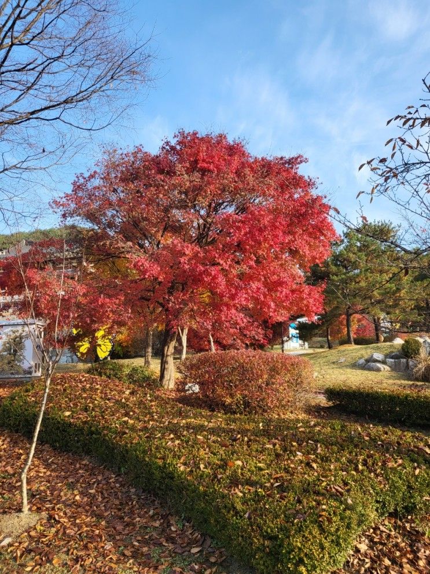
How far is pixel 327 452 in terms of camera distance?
164 inches

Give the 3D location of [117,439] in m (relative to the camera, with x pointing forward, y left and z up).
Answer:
(4.65, 1.15, -1.80)

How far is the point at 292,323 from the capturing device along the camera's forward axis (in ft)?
71.6

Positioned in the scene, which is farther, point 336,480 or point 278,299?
point 278,299

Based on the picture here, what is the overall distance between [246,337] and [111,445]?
11.2m

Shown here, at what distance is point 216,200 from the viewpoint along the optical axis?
920 centimetres

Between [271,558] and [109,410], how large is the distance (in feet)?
11.7

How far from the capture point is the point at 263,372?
7.13 meters

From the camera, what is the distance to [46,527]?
3.54m

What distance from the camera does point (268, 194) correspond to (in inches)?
359

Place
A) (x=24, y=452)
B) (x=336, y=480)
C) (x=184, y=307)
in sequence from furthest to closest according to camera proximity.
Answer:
(x=184, y=307) → (x=24, y=452) → (x=336, y=480)

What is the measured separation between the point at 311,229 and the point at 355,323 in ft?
52.3

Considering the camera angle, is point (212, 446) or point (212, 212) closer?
point (212, 446)

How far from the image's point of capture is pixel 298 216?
381 inches

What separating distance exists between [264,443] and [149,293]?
18.1ft

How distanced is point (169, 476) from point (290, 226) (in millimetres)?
7034

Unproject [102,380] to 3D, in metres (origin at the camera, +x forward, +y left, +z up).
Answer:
(7.84, 2.24, -1.86)

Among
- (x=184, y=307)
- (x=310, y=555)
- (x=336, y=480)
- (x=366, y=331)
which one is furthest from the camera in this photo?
(x=366, y=331)

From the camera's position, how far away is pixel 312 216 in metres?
9.65

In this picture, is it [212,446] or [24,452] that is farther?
[24,452]

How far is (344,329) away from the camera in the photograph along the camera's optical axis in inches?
1072

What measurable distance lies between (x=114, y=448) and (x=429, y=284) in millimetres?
7375

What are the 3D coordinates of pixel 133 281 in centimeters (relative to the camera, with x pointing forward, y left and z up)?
(943, 195, 13)
